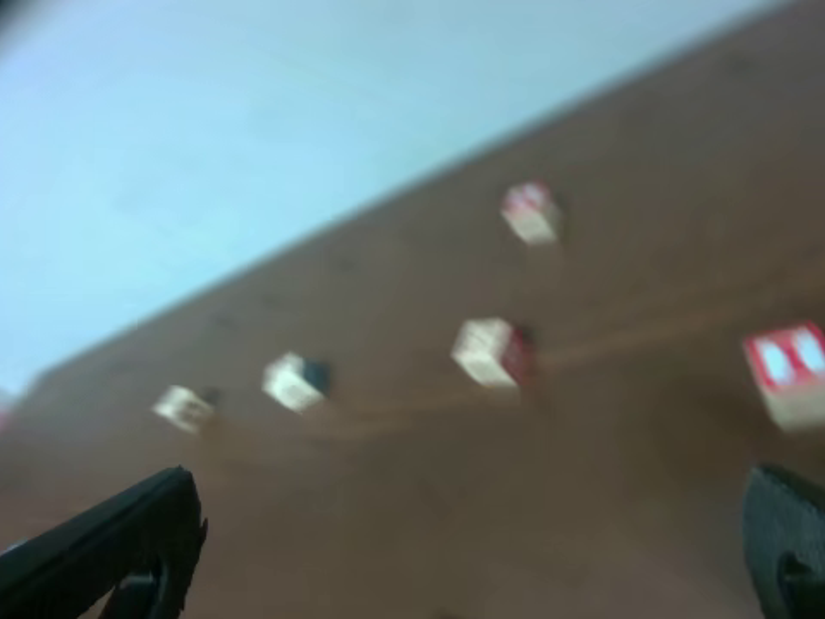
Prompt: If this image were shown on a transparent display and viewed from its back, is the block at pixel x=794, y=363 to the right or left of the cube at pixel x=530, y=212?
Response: Left.

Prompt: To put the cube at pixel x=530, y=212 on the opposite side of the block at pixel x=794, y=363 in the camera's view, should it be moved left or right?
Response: Right.

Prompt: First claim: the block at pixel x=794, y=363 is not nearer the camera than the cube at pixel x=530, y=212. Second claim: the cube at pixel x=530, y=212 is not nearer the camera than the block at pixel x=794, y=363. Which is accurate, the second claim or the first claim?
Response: The second claim.

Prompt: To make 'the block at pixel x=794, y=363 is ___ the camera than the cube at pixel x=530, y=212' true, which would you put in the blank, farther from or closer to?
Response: Closer to.

